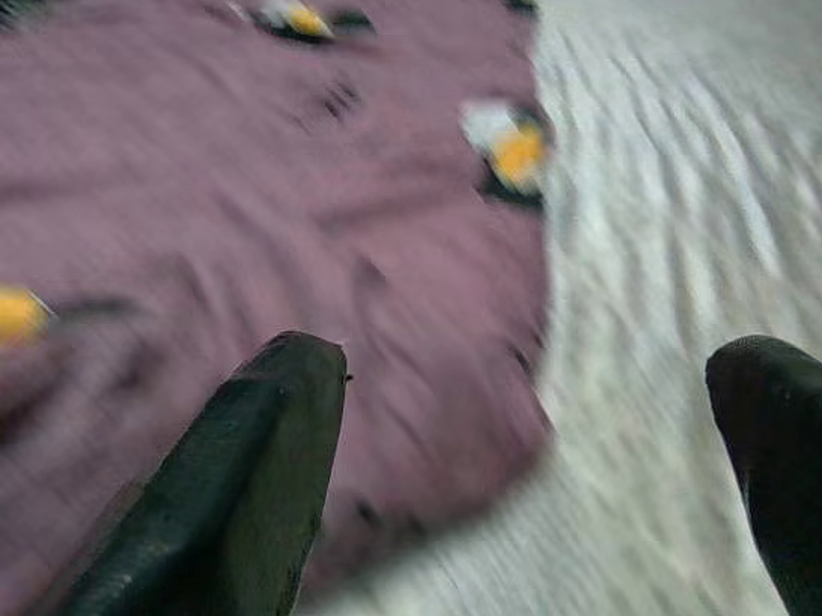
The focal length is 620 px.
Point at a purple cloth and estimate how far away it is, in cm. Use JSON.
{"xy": [196, 172], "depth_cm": 37.6}
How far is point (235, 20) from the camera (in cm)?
60.0
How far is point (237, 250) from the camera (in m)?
0.23
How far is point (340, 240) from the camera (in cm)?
33.5
